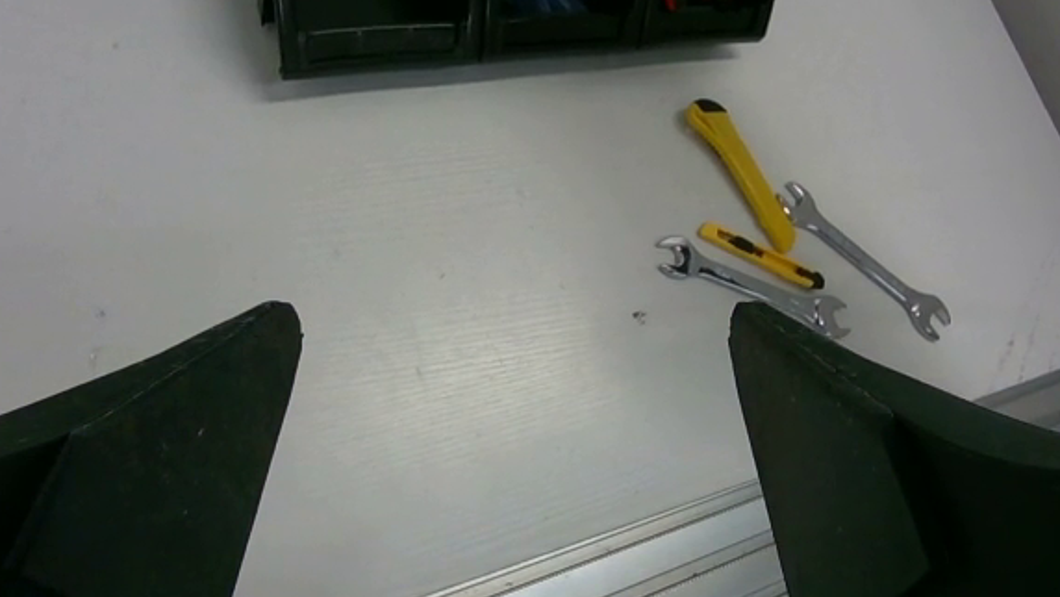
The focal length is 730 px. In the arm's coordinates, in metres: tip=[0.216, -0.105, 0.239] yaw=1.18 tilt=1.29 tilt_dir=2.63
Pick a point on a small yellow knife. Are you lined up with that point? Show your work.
Small yellow knife: pixel (710, 121)
Going straight down, the gripper lands at: (354, 442)
Gap right in the image ≈ 0.229 m
Gap up in the image ≈ 0.229 m
Image right, in the arm's axes = (cos(yaw), sin(yaw)) = (cos(1.18), sin(1.18)) = (0.381, 0.925)
Image up, in the arm's axes = (-sin(yaw), cos(yaw)) = (-0.925, 0.381)
Move = gap right × image right + gap up × image up = 0.229 × (0.381, 0.925) + 0.229 × (-0.925, 0.381) = (-0.125, 0.299) m
Goal = tip + move = (0.216, -0.105) + (-0.125, 0.299) = (0.091, 0.194) m
Distance to move = √((-0.125)² + 0.299²) = 0.324 m
Lined up (within 0.02 m)? 0.324 ≥ 0.02, so no
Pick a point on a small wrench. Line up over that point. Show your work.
Small wrench: pixel (690, 260)
Going straight down, the gripper lands at: (354, 442)
Gap right in the image ≈ 0.210 m
Gap up in the image ≈ 0.125 m
Image right, in the arm's axes = (cos(yaw), sin(yaw)) = (cos(1.18), sin(1.18)) = (0.381, 0.925)
Image up, in the arm's axes = (-sin(yaw), cos(yaw)) = (-0.925, 0.381)
Move = gap right × image right + gap up × image up = 0.210 × (0.381, 0.925) + 0.125 × (-0.925, 0.381) = (-0.036, 0.242) m
Goal = tip + move = (0.216, -0.105) + (-0.036, 0.242) = (0.180, 0.137) m
Distance to move = √((-0.036)² + 0.242²) = 0.245 m
Lined up before moving (within 0.02 m)? 0.245 ≥ 0.02, so no
